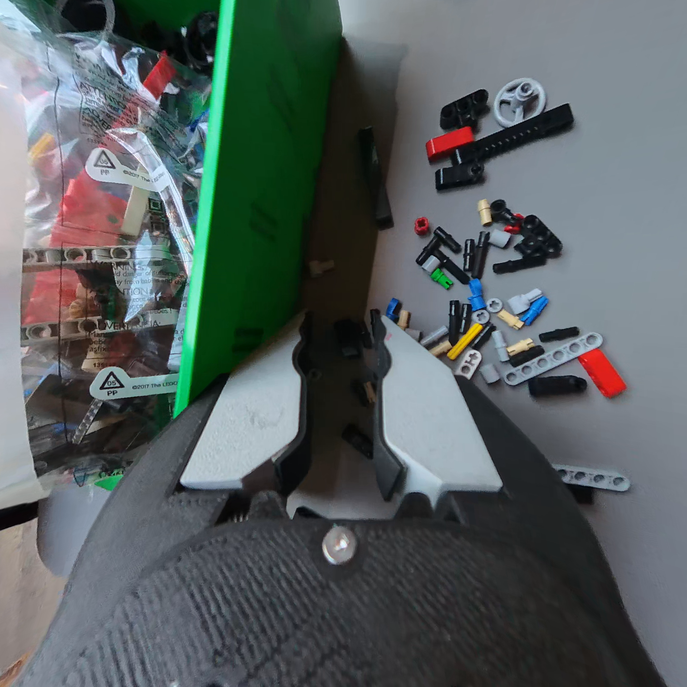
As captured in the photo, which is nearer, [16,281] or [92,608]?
[92,608]

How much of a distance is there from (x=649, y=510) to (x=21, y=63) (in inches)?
13.41

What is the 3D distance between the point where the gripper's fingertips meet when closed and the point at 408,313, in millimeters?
38

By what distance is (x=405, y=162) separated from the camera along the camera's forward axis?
162 millimetres

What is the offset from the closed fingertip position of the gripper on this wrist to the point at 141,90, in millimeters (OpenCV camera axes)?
(-109, -122, 4)

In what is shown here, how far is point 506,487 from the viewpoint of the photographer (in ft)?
0.205

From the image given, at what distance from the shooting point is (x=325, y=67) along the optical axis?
0.152 metres

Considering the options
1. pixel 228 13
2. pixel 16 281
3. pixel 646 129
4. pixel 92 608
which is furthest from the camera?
pixel 646 129

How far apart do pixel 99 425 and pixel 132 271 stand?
0.069 metres

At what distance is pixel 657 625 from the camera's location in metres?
0.142

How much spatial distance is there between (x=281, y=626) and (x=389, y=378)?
63 millimetres

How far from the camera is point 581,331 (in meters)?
0.145

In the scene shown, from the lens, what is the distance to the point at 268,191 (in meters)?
0.113

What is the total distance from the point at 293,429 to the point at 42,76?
179 millimetres

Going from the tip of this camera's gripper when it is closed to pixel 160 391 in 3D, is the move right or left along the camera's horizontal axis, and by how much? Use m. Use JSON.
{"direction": "left", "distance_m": 0.081}

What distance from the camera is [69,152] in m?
0.123

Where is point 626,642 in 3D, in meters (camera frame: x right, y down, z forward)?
(0.042, 0.044, 0.043)

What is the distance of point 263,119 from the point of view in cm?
10.0

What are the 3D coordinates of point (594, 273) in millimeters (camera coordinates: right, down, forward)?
(124, -35, 142)

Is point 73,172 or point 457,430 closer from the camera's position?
point 457,430

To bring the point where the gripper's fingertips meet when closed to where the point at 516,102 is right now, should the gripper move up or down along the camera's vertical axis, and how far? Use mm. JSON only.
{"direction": "up", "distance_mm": 103}

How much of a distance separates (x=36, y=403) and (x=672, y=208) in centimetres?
28.6

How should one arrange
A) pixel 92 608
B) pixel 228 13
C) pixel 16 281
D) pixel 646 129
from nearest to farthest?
pixel 92 608, pixel 228 13, pixel 16 281, pixel 646 129

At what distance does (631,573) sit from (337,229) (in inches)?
9.31

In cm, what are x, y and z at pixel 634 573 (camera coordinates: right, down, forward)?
(14.5, 11.4, 14.3)

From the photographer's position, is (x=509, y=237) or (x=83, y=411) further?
(x=509, y=237)

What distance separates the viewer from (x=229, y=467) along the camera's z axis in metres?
0.066
